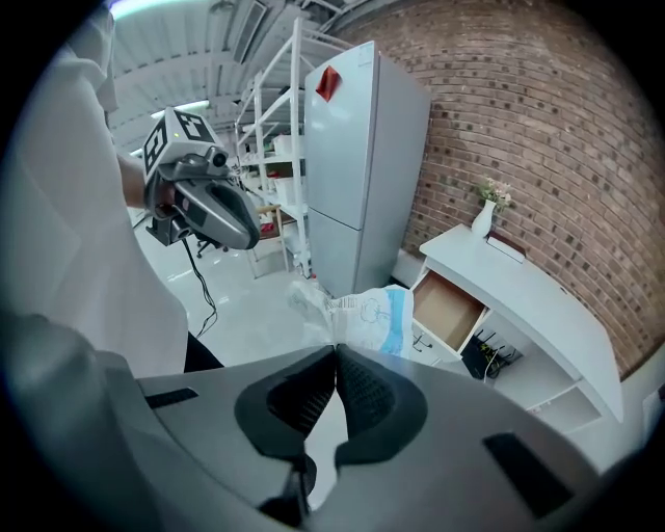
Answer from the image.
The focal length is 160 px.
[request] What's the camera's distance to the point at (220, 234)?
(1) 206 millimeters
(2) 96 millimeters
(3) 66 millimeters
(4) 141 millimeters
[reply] 4
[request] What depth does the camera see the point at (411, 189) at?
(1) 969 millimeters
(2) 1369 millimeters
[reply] 1
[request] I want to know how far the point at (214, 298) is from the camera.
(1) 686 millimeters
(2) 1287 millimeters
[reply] 2
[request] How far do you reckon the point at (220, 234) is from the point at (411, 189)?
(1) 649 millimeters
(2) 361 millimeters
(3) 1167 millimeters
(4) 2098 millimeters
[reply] 3
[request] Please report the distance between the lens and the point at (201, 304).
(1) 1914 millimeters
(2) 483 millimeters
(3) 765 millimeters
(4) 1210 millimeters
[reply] 4
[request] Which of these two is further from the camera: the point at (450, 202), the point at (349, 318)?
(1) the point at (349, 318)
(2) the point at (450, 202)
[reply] 2
